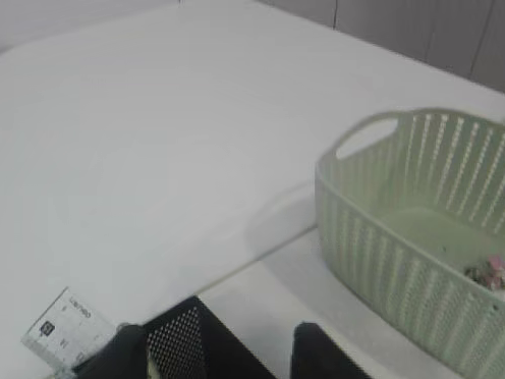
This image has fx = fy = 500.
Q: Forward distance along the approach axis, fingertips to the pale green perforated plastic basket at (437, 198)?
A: Roughly 30.9 cm.
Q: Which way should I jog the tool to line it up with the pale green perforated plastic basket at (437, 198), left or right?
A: Right.
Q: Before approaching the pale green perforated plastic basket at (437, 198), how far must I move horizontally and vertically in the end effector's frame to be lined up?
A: Right: 18.8 cm / down: 5.7 cm.
